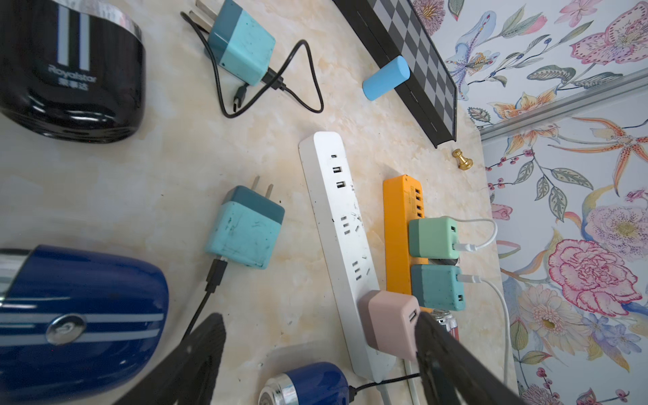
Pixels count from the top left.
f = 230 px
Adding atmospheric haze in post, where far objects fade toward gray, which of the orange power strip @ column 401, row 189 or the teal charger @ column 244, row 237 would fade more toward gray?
the orange power strip
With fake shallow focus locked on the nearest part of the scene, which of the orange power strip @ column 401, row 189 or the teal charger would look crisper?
the teal charger
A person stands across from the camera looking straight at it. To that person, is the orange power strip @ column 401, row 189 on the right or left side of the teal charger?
left
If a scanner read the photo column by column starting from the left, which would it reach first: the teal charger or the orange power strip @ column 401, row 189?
the teal charger
